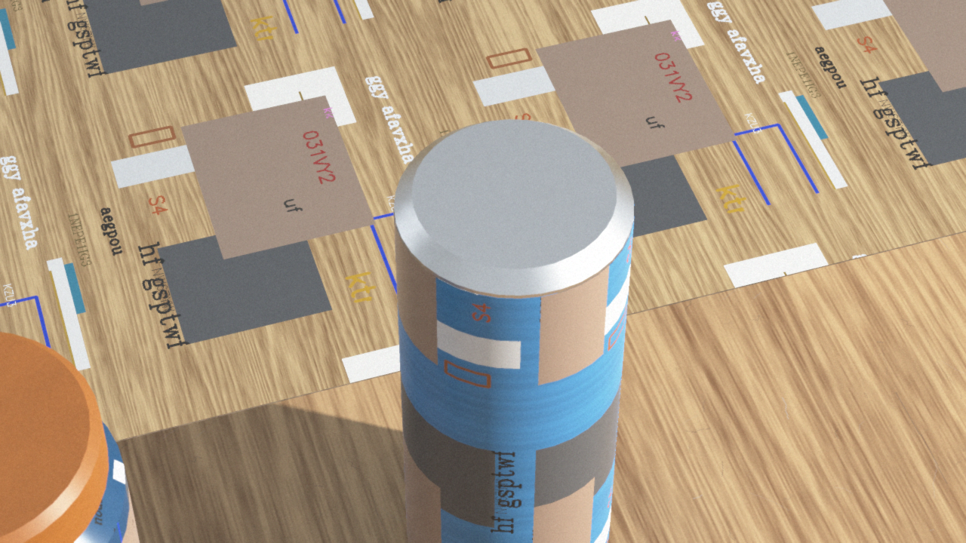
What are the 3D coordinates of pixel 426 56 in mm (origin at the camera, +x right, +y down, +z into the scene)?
(-44, -167, 1712)

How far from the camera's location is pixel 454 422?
1.672 ft

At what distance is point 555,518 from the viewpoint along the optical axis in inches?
21.12

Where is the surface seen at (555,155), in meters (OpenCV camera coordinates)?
(0.016, -0.026, 0.492)

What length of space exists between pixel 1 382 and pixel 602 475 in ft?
0.538

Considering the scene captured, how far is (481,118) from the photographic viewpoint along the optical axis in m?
1.667

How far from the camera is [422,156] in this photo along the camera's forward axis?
493 mm

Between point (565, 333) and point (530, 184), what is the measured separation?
3.4 cm

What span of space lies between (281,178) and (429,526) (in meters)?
1.091

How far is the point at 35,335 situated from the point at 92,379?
0.059m

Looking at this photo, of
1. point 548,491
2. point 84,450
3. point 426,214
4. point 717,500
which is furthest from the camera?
point 717,500

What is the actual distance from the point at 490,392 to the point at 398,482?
4.27 inches

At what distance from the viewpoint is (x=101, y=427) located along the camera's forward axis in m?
0.434

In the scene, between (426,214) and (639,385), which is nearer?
(426,214)

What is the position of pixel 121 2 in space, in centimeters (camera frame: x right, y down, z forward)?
(-28.6, -21.3, 175.1)

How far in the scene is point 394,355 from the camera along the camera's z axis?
4.973 feet

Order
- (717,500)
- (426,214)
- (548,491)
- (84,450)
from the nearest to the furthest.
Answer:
(84,450) < (426,214) < (548,491) < (717,500)

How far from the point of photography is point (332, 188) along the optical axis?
161.9 centimetres

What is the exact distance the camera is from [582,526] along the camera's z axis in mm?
547

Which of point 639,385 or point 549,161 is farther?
point 639,385

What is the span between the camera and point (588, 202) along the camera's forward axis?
1.584ft

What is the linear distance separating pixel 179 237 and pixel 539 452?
1100 millimetres
